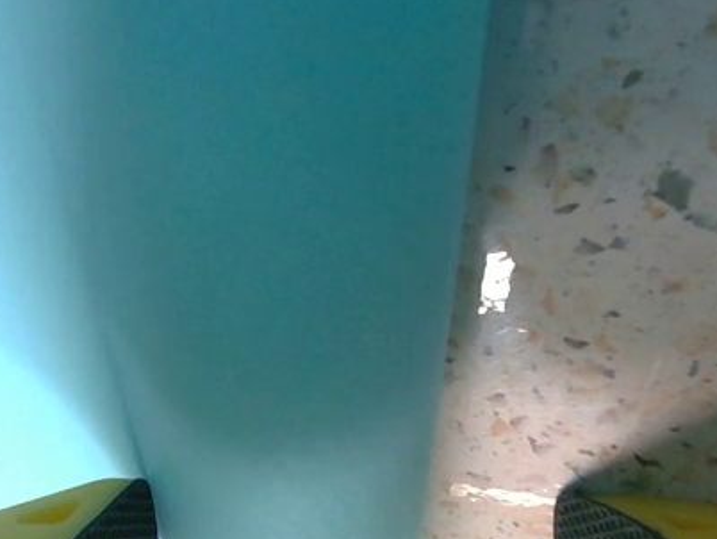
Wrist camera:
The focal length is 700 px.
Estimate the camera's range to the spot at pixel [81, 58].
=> 7.7 cm
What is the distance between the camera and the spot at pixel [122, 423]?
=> 10.7 cm
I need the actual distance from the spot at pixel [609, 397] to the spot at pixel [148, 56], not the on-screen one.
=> 6.3 cm
